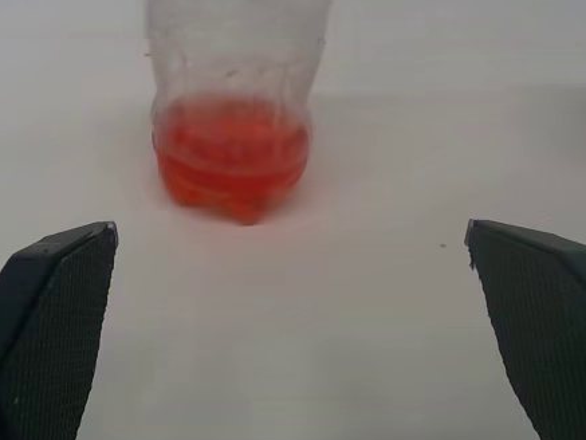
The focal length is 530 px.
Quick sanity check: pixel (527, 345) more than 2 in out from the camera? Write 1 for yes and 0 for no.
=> 1
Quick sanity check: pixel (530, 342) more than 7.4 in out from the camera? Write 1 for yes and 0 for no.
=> 0
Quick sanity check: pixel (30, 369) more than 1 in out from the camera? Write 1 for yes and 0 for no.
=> 1
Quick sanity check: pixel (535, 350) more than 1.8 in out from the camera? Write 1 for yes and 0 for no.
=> 1
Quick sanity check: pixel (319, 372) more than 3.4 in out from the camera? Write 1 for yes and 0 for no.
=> 1
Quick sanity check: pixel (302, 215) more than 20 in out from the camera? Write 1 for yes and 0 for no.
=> 0
